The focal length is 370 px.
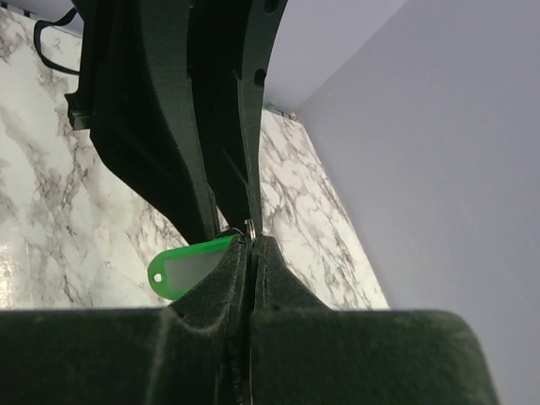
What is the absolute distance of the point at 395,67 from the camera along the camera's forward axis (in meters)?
0.850

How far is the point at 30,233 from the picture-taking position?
0.387m

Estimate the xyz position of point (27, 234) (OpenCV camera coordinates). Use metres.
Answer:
(-0.255, 0.034, 0.385)

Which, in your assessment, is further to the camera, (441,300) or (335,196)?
(335,196)

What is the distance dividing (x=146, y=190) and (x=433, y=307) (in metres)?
0.724

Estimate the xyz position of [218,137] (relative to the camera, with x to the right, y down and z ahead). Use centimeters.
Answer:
(-2.5, -3.2, 18.2)

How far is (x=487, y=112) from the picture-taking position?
2.300ft

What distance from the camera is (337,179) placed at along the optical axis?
37.04 inches

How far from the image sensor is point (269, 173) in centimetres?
76.3

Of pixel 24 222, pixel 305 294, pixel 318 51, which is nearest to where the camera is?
pixel 305 294

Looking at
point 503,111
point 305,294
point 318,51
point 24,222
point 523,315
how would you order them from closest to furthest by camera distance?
point 305,294 < point 24,222 < point 523,315 < point 503,111 < point 318,51

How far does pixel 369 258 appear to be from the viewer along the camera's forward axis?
0.858 m

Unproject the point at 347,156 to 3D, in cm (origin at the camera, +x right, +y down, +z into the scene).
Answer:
(19.6, -11.8, 92.8)

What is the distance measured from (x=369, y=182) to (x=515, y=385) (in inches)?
18.85

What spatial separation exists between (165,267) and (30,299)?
0.917 ft

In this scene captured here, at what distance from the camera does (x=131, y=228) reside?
474 mm

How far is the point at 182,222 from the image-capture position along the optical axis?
17.1 cm

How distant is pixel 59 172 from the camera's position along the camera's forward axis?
44.8 centimetres

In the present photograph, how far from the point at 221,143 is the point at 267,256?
84 mm

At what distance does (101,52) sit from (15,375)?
15.6 centimetres

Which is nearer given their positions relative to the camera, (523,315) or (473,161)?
(523,315)

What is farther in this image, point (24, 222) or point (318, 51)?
point (318, 51)

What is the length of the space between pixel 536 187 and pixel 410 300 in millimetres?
326
